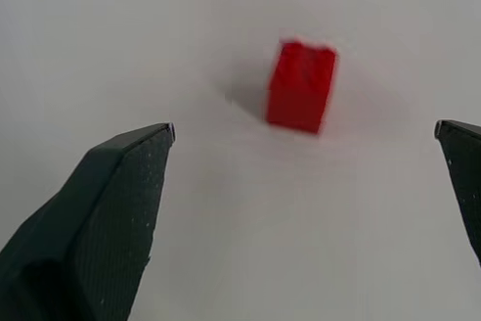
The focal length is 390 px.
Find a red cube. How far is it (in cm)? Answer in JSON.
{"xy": [301, 86], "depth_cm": 18.1}
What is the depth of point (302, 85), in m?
0.181
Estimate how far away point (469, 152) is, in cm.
8.7
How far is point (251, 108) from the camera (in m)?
0.212
